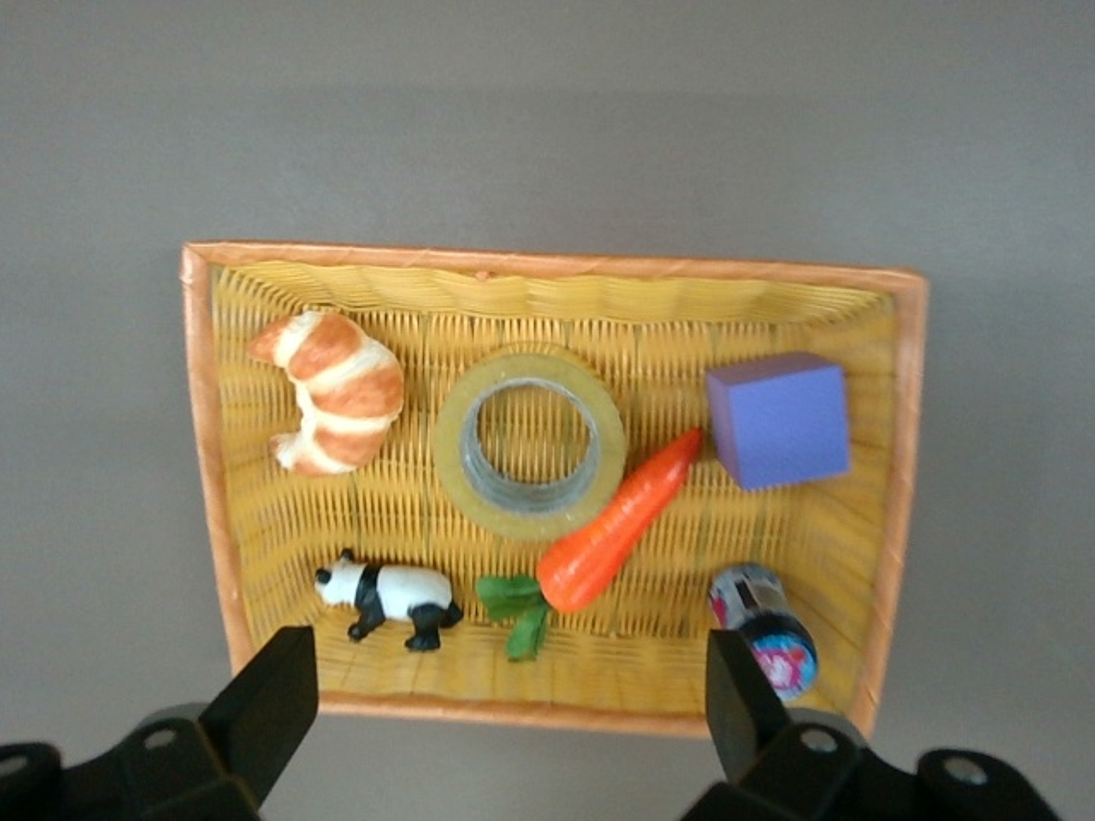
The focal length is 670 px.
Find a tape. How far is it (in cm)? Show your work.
Location: (531, 512)
Opposite edges: (480, 364), (577, 525)
Apparent size = √((577 − 480)² + (525 − 364)²) = 188 px
Real size ≈ 10.9 cm
Depth = focal length × real size / apparent size = 670 × 10.9 / 188 = 38.8 cm
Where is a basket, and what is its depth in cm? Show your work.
Location: (652, 324)
Opposite edges: (202, 478), (908, 505)
Apparent size = √((908 − 202)² + (505 − 478)²) = 707 px
Real size ≈ 39.7 cm
Depth = focal length × real size / apparent size = 670 × 39.7 / 707 = 37.6 cm
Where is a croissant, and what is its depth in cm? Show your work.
Location: (344, 375)
Opposite edges: (312, 312), (351, 469)
Apparent size = √((351 − 312)² + (469 − 312)²) = 162 px
Real size ≈ 9.5 cm
Depth = focal length × real size / apparent size = 670 × 9.5 / 162 = 39.3 cm
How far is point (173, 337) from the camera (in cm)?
42.6
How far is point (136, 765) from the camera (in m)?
0.099
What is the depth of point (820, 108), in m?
0.382
